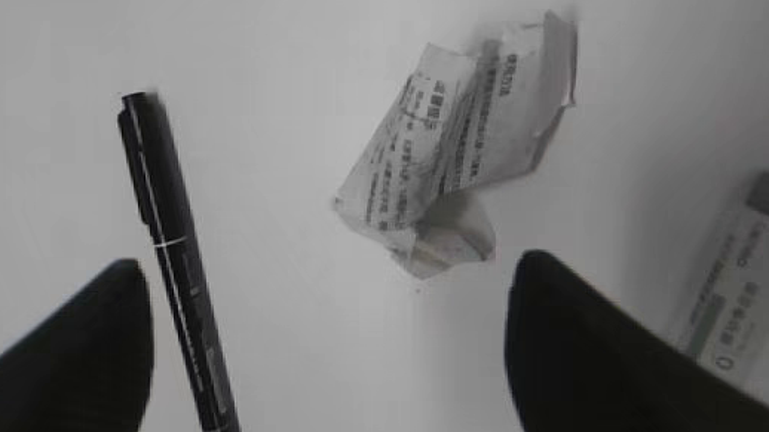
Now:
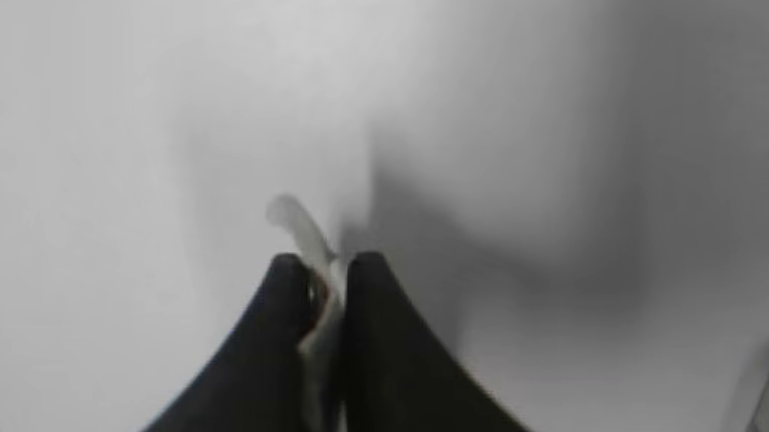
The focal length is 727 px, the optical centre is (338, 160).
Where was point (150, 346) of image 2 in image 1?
[317, 146]
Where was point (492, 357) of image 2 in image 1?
[551, 172]
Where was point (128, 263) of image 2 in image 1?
[314, 84]
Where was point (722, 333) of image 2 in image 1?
[712, 166]
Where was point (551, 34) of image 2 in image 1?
out of view
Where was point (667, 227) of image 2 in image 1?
[681, 87]
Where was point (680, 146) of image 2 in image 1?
[695, 31]
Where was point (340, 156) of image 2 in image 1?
[470, 21]
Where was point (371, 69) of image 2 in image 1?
out of view
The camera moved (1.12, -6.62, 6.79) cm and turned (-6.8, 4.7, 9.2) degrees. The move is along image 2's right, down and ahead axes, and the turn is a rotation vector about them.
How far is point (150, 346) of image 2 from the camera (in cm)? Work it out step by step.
Same point in image 1: (317, 146)
Lens distortion: small
With the camera's turn undone = (317, 146) rotated by (6.8, -4.7, -9.2) degrees = (248, 68)
Disparity in y = 68 - 346 = -278 px
Pixels from centre = 68 - 160 = -92 px
Depth = (focal length · move down - pixels from centre · move ahead) / disparity = (727 · (-6.62) - (-92) · 6.79) / (-278) = (-4812.74 - (-624.68)) / (-278) = -4188.06 / (-278) = 15.1 cm
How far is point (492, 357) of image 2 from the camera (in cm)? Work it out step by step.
Same point in image 1: (551, 172)
Lens distortion: small
With the camera's turn undone = (551, 172) rotated by (6.8, -4.7, -9.2) degrees = (482, 57)
Disparity in y = 57 - 357 = -300 px
Pixels from centre = 57 - 160 = -103 px
Depth = (focal length · move down - pixels from centre · move ahead) / disparity = (727 · (-6.62) - (-103) · 6.79) / (-300) = (-4812.74 - (-699.37)) / (-300) = -4113.37 / (-300) = 13.7 cm
